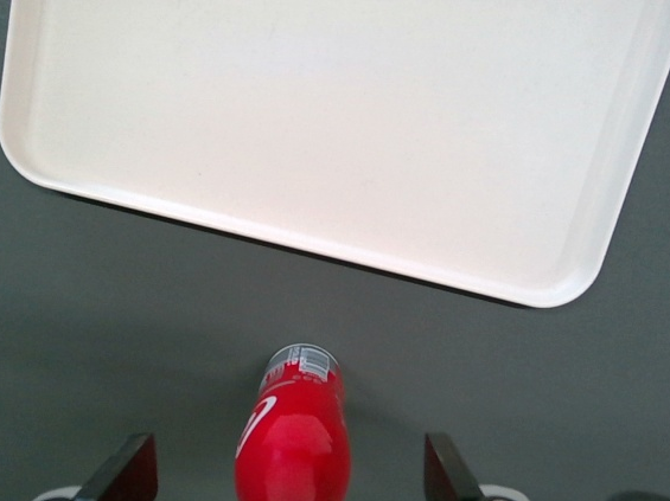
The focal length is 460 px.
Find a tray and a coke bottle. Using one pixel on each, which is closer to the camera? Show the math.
Tray: pixel (320, 130), depth ≈ 28.0 cm
Coke bottle: pixel (291, 456), depth ≈ 18.6 cm
Compare the depths: 18.6 < 28.0
Answer: coke bottle
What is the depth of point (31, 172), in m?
0.283
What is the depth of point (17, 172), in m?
0.285
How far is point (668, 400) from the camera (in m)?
0.307
